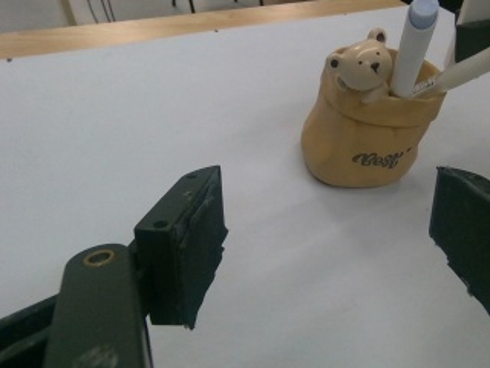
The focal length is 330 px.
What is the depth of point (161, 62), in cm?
32.8
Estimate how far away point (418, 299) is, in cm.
19.0
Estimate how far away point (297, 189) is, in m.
0.236
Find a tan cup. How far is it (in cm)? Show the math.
Pixel: (360, 138)
Edge pixels: (304, 121), (417, 146)
Size in pixels = sqrt((417 - 304)^2 + (146 - 121)^2) = 116 px
True size ≈ 7.9 cm
Depth = focal length * true size / size in pixels = 330 * 7.9 / 116 = 22.5 cm
